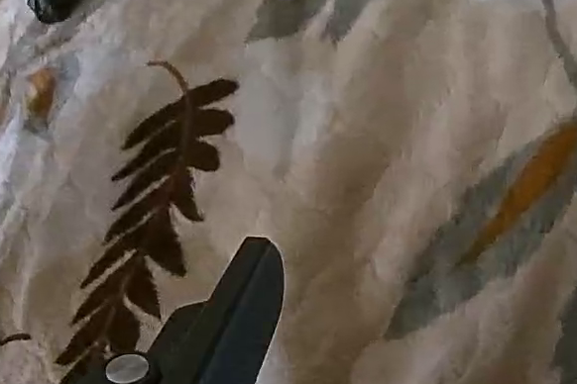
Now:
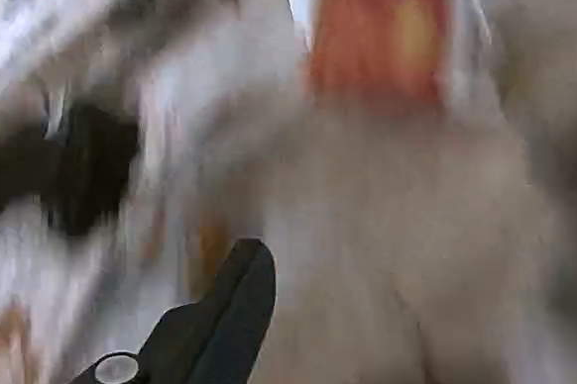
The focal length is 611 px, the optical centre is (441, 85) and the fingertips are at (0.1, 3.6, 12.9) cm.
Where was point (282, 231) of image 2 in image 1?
[90, 58]
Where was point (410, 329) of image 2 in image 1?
[173, 76]
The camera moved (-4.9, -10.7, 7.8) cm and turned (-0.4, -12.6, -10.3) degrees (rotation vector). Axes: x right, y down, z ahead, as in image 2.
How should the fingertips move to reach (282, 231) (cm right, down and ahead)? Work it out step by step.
In image 1: (90, 58)
Lens distortion: too large to triangulate
Depth ~ 24.7 cm
Right of the camera ~ -6.7 cm
Down from the camera ~ 6.2 cm
Offset = (right, down, depth) - fingertips = (-6.7, 6.2, 24.7) - (0.1, 3.6, 12.9) = (-6.8, 2.6, 11.8) cm
Is that point where the fingertips would close? no
